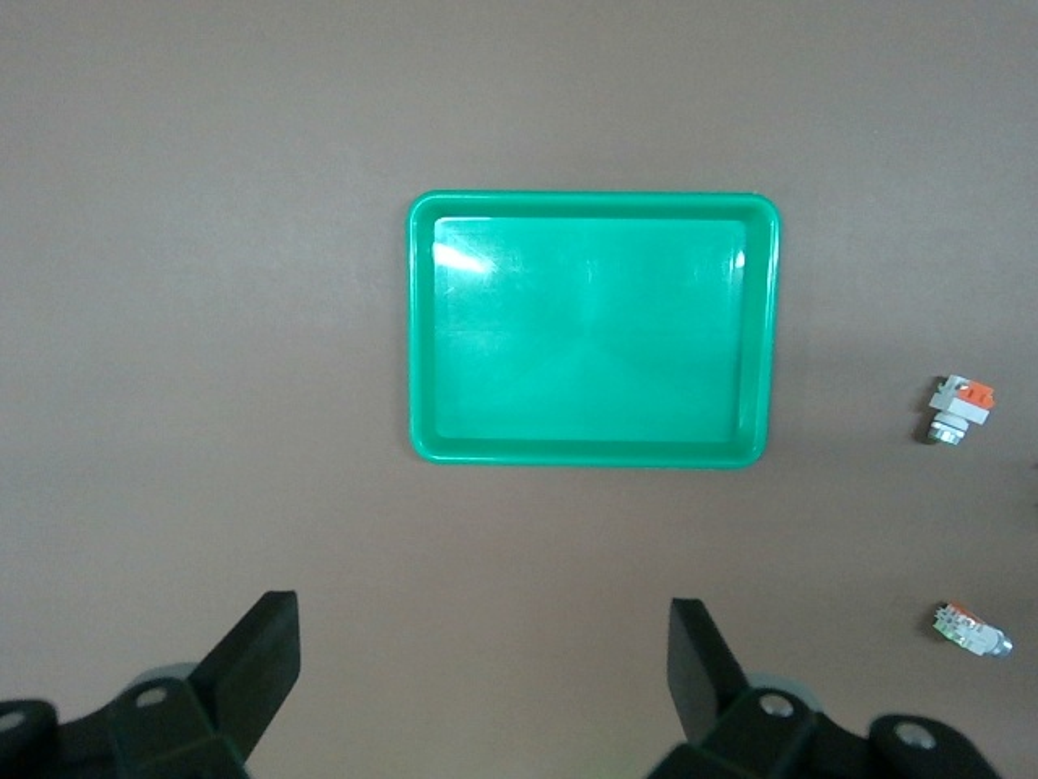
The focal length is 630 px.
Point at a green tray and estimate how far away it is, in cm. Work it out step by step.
Position in the image: (592, 330)
Edge pixels: (408, 328), (775, 331)
Apparent size = sqrt((775 - 408)**2 + (331 - 328)**2) = 367 px
True size ~ 33.8 cm
Depth = focal length * true size / apparent size = 630 * 33.8 / 367 = 58.0 cm
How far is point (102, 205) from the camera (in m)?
0.593
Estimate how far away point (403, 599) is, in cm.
65.1
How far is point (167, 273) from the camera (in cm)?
60.3
